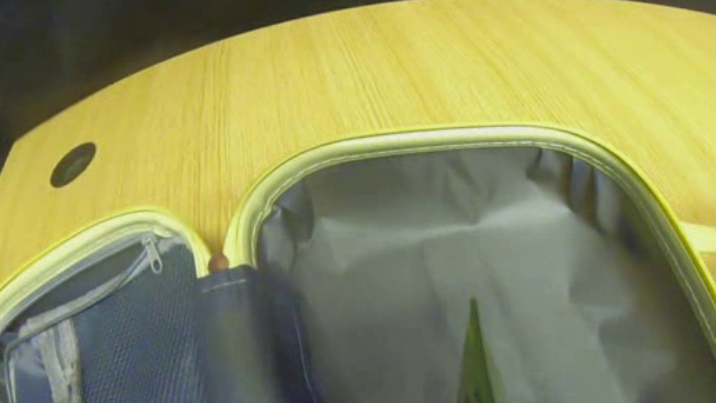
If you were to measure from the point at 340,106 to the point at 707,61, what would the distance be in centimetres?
45.7

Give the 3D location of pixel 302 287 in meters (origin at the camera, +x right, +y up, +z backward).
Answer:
(-0.032, -0.053, -0.247)

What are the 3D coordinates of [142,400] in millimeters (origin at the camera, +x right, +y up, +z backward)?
(-119, -99, -188)

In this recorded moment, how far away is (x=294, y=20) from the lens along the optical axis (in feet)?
1.576

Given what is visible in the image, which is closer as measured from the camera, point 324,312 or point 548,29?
point 324,312

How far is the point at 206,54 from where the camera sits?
1.498ft

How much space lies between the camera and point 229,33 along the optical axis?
476 mm

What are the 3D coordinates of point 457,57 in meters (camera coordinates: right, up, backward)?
(0.082, 0.163, -0.407)

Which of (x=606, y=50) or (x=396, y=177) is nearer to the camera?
(x=396, y=177)

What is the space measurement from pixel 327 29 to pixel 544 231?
0.346 m

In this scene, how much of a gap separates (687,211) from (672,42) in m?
0.336

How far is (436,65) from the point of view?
0.398 metres

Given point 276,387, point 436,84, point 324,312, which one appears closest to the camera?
point 276,387

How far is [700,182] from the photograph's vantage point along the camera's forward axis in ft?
0.970

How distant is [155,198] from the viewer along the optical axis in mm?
326

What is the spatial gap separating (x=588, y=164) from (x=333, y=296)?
17.2 centimetres

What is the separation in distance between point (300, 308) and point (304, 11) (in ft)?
1.343

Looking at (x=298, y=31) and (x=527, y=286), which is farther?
(x=298, y=31)

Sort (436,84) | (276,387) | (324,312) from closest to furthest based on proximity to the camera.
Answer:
(276,387) → (324,312) → (436,84)

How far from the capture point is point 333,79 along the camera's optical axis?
395 millimetres

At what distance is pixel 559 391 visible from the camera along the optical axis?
0.200 meters

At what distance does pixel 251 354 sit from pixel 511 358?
141 mm

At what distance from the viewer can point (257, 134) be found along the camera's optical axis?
0.357 metres
